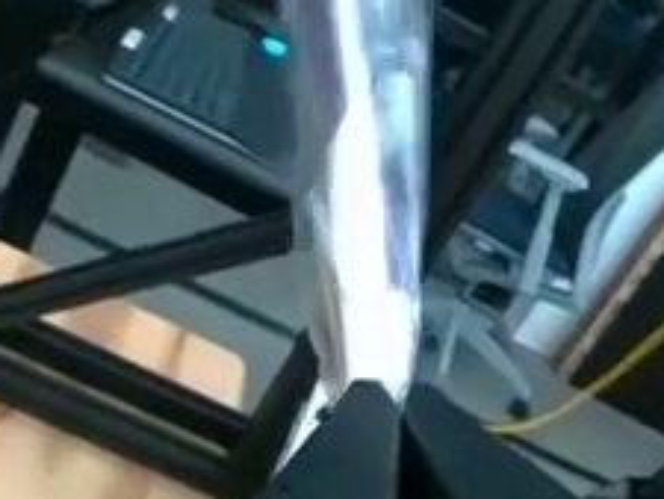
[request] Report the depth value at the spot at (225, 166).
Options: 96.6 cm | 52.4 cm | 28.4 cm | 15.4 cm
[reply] 96.6 cm
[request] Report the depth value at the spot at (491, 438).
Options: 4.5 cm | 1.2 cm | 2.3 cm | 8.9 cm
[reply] 8.9 cm
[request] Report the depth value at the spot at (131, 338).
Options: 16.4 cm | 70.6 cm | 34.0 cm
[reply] 70.6 cm
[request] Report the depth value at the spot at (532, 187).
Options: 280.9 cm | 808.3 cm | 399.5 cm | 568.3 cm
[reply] 280.9 cm
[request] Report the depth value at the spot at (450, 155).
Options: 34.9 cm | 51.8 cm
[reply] 51.8 cm
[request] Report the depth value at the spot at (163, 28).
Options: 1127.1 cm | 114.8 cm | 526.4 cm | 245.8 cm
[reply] 114.8 cm
